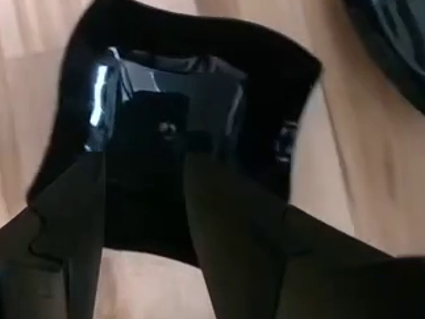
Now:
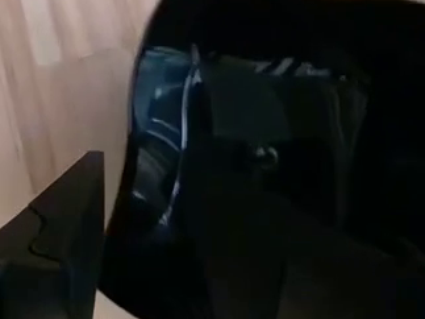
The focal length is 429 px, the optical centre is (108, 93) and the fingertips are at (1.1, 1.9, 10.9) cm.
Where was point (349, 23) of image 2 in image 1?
[212, 34]
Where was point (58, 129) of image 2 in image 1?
[18, 105]
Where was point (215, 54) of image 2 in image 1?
[131, 55]
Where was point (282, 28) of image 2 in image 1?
[169, 39]
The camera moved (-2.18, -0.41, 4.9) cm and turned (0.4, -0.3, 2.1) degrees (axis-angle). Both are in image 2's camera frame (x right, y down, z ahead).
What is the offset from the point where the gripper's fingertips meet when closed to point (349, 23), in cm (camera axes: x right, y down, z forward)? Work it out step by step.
Match in image 1: (212, 34)
Lens distortion: small
Without the rotation = (212, 34) rotated by (-0.4, 0.3, -2.1) degrees = (212, 33)
Disparity in x = 212 - 349 = -137 px
Pixels from centre = 212 - 108 = 104 px
Depth = (focal length * move right - pixels from centre * move ahead) / disparity = (429 * (-2.18) - 104 * 4.9) / (-137) = (-935.22 - 509.6) / (-137) = -1444.82 / (-137) = 10.5 cm
Right of the camera = (x - centre x) * depth / focal length = (349 - 108) * 10.5 / 429 = 5.9 cm
Down from the camera = (y - centre y) * depth / focal length = (23 - 93) * 10.5 / 429 = -1.7 cm
From the fingertips = (right, down, depth) - fingertips = (5.9, -1.7, 10.5) - (1.1, 1.9, 10.9) = (4.8, -3.6, -0.4) cm
Between the fingers? no
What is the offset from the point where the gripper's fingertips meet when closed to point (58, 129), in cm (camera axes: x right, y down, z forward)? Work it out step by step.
Match in image 1: (18, 105)
Lens distortion: small
Without the rotation = (18, 105) rotated by (-0.4, 0.3, -2.1) degrees = (21, 111)
Disparity in x = 21 - 58 = -37 px
Pixels from centre = 21 - 108 = -87 px
Depth = (focal length * move right - pixels from centre * move ahead) / disparity = (429 * (-2.18) - (-87) * 4.9) / (-37) = (-935.22 - (-426.3)) / (-37) = -508.92 / (-37) = 13.8 cm
Right of the camera = (x - centre x) * depth / focal length = (58 - 108) * 13.8 / 429 = -1.6 cm
Down from the camera = (y - centre y) * depth / focal length = (129 - 93) * 13.8 / 429 = 1.2 cm
From the fingertips = (right, down, depth) - fingertips = (-1.6, 1.2, 13.8) - (1.1, 1.9, 10.9) = (-2.7, -0.7, 2.9) cm
Between the fingers? no
